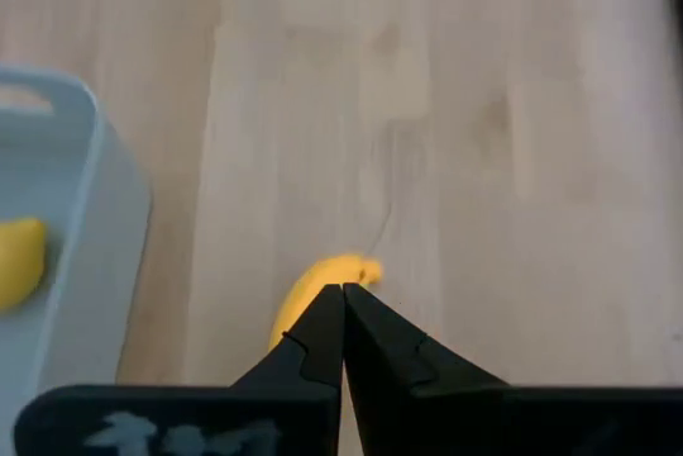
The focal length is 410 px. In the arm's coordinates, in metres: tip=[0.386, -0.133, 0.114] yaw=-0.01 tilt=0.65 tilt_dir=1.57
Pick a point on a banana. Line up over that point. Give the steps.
Banana: at (342, 270)
Spot straight below the gripper: (323, 324)
Offset right in the picture ≈ 0.009 m
Offset up in the picture ≈ 0.024 m
Picture right, in the arm's axes = (cos(yaw), sin(yaw)) = (cos(-0.01), sin(-0.01)) = (1.000, -0.010)
Picture up, in the arm's axes = (-sin(yaw), cos(yaw)) = (0.010, 1.000)
Move = offset right × picture right + offset up × picture up = 0.009 × (1.000, -0.010) + 0.024 × (0.010, 1.000) = (0.009, 0.024) m
New position = tip + move = (0.386, -0.133) + (0.009, 0.024) = (0.395, -0.109) m
Distance to move = √(0.009² + 0.024²) = 0.026 m
Lined up already (within 0.02 m)? 0.026 ≥ 0.02, so no
